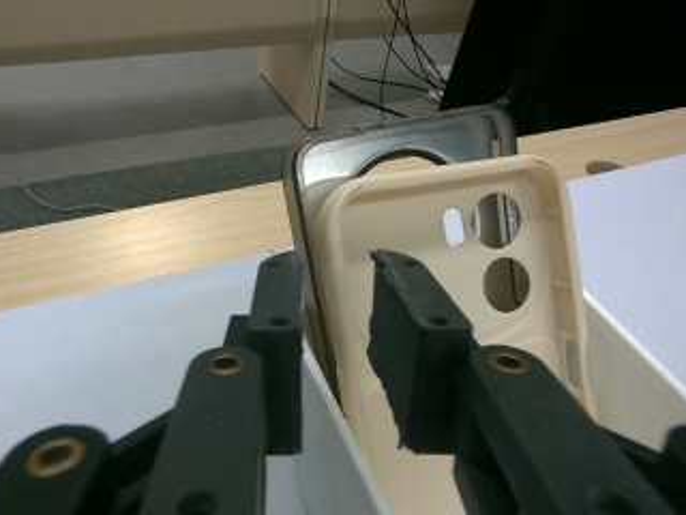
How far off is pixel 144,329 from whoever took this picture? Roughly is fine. 241 millimeters
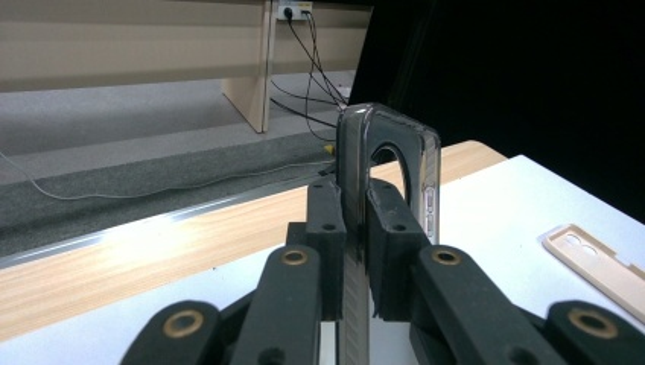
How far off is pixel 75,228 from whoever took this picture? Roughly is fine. 1163 millimeters
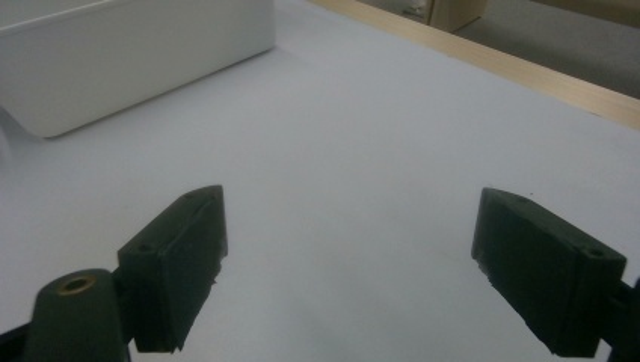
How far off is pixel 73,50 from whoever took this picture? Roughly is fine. 257 millimeters
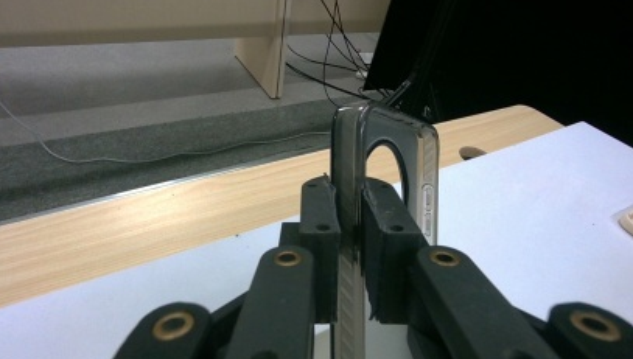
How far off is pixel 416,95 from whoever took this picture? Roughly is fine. 1443 millimeters
